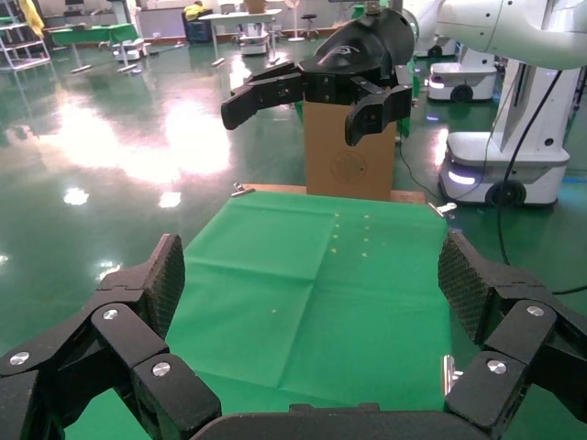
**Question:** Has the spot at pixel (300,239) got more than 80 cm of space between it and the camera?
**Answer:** yep

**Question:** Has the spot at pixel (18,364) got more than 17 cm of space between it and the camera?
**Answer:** nope

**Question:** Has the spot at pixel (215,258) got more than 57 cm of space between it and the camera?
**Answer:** yep

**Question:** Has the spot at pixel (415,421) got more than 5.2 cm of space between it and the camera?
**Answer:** yep

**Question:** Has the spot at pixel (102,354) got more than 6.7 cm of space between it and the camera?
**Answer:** yep

